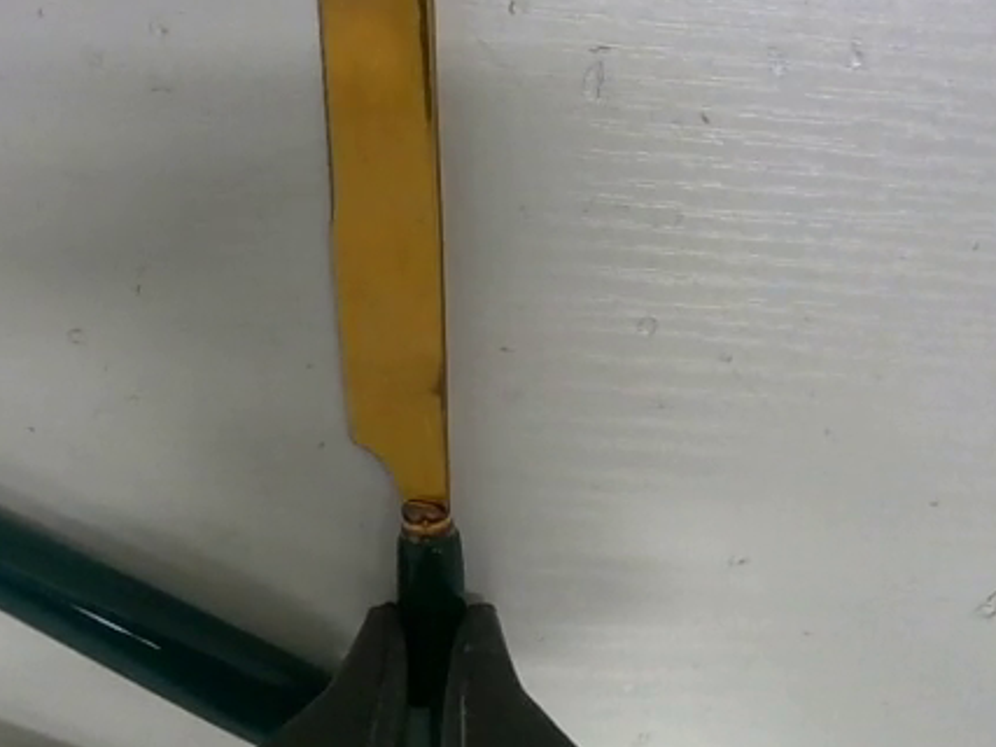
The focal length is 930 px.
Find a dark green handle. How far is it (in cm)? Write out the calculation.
Location: (213, 668)
Endpoints: (66, 645), (106, 565)
Apparent size = √((106 - 66)² + (645 - 565)²) = 89 px
Real size ≈ 1.4 cm
Depth = focal length · real size / apparent size = 930 · 1.4 / 89 = 14.6 cm
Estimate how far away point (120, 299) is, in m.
0.13
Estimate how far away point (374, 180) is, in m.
0.12
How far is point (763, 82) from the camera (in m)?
0.11
